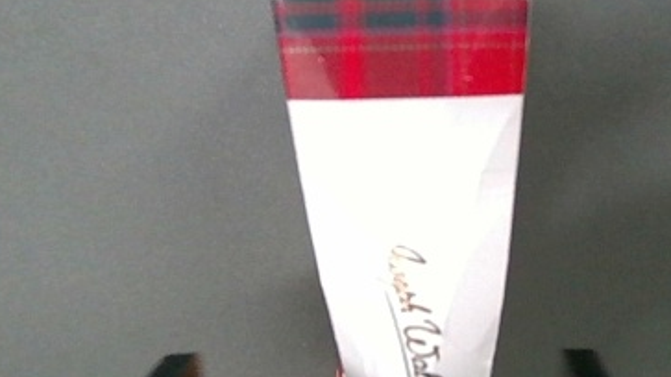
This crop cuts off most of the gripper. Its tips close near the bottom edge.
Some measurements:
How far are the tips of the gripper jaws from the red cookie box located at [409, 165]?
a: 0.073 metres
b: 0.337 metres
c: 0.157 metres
a
